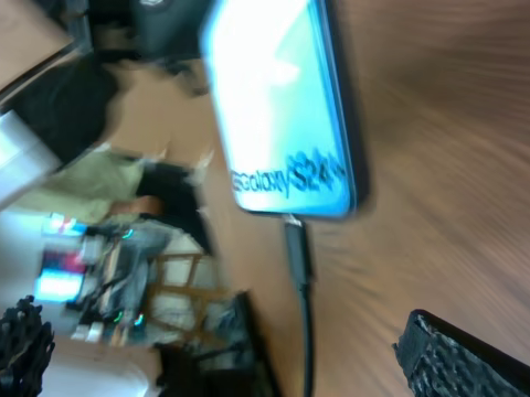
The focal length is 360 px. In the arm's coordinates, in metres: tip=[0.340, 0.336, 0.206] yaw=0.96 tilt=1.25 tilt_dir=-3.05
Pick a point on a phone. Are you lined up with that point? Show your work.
Phone: at (277, 72)
Going straight down, the gripper lands: right of the image
Offset right in the image ~ 0.022 m (measured parallel to the ground, though from here the point appears left of the landing spot)
Offset up in the image ~ 0.070 m
Image right, in the arm's axes = (cos(yaw), sin(yaw)) = (cos(0.96), sin(0.96)) = (0.574, 0.819)
Image up, in the arm's axes = (-sin(yaw), cos(yaw)) = (-0.819, 0.574)
Move = offset right * image right + offset up * image up = 0.022 * (0.574, 0.819) + 0.070 * (-0.819, 0.574) = (-0.045, 0.058) m
New position = tip + move = (0.340, 0.336) + (-0.045, 0.058) = (0.295, 0.394) m
Distance to move = sqrt((-0.045)**2 + 0.058**2) = 0.073 m
Lined up (within 0.02 m)? 0.073 >= 0.02, so no
